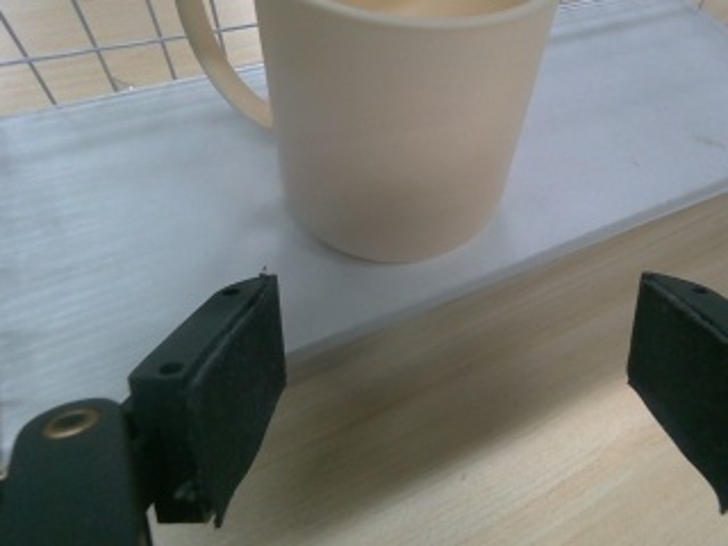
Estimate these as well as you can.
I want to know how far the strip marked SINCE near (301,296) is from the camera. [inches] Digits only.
Strip marked SINCE not visible
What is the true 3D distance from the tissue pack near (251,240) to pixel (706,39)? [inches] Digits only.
Can't see any tissue pack
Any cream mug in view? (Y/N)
Y
